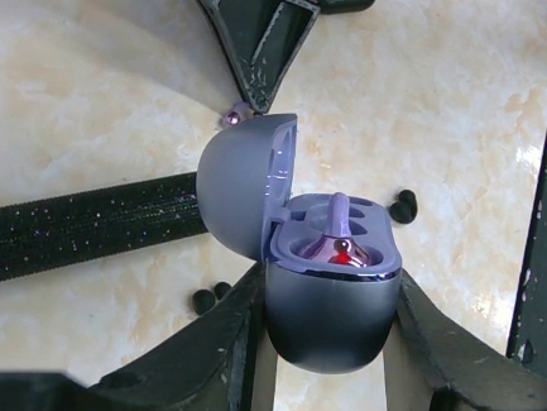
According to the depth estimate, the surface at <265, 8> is 34 centimeters from the camera.
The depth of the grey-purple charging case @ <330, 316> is 10 centimeters.
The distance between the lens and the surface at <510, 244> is 45 centimeters.
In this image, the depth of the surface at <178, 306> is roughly 35 centimeters.
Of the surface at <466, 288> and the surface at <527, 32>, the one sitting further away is the surface at <527, 32>.
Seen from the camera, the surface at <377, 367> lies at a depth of 38 centimeters.
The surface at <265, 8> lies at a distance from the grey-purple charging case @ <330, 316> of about 28 centimeters.
